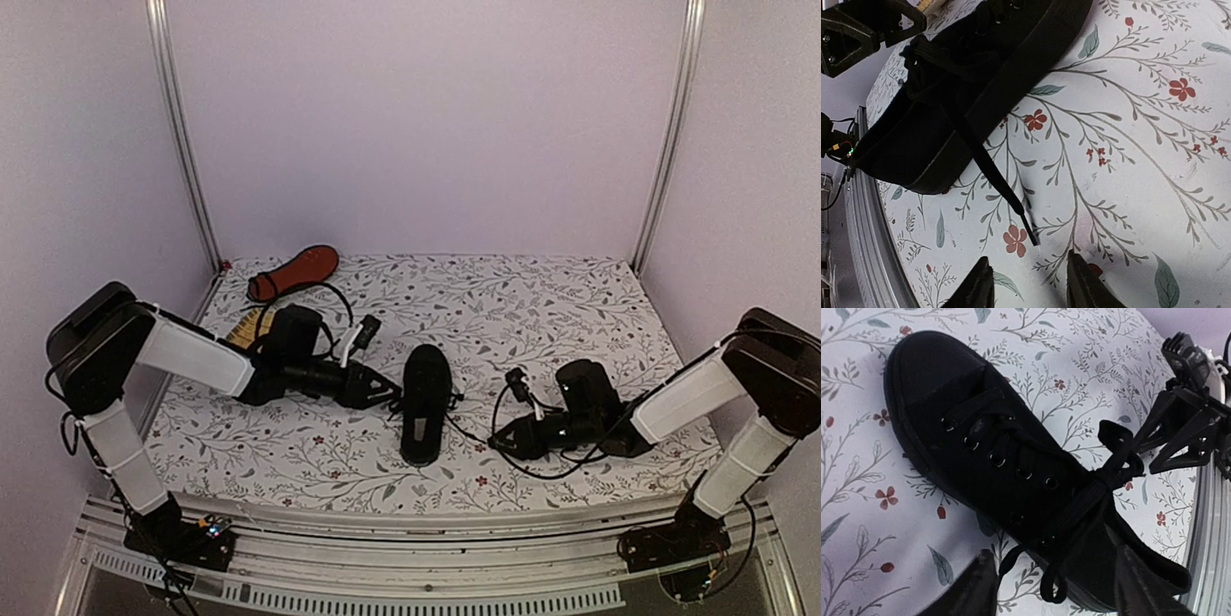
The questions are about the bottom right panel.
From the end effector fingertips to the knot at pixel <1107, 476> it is 5.9 centimeters.
